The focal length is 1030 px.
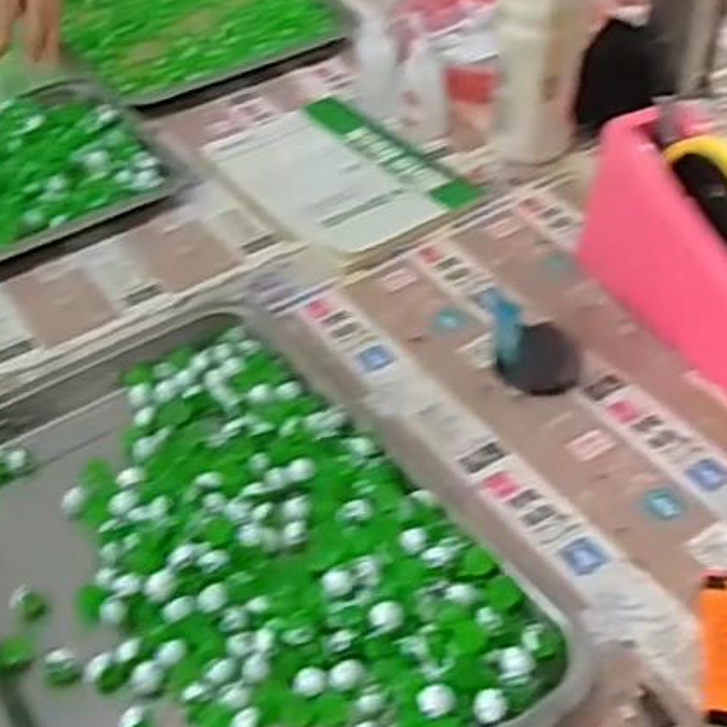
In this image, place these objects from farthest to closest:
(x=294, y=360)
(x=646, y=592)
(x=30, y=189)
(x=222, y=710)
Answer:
(x=30, y=189)
(x=294, y=360)
(x=646, y=592)
(x=222, y=710)

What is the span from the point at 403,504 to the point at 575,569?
3.84 inches

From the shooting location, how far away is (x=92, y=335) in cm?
70.0

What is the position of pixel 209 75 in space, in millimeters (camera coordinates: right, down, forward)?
(-143, -266, 943)

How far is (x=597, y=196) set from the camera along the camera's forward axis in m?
0.699

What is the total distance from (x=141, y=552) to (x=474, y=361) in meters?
0.251

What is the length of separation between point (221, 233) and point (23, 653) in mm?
366

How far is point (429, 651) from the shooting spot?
0.490m

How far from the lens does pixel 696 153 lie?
632 millimetres

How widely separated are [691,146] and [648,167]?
0.097 feet

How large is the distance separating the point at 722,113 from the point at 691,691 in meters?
0.565

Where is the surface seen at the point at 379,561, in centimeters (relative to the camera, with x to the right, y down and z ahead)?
(0.8, 10.1, 52.5)

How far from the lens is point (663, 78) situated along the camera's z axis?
0.877 metres

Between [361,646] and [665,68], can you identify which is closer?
[361,646]

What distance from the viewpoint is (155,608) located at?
0.520 metres

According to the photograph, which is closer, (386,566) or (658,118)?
(386,566)

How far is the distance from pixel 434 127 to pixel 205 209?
20.7 cm

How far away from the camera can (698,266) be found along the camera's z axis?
62.8 cm

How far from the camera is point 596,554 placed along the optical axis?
0.556 meters

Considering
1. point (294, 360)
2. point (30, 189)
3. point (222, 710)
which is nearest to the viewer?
point (222, 710)

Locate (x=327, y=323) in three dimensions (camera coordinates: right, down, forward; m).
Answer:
(-0.025, -0.027, 0.695)

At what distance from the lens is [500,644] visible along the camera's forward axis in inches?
19.66

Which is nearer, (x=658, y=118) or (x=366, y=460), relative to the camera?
(x=366, y=460)
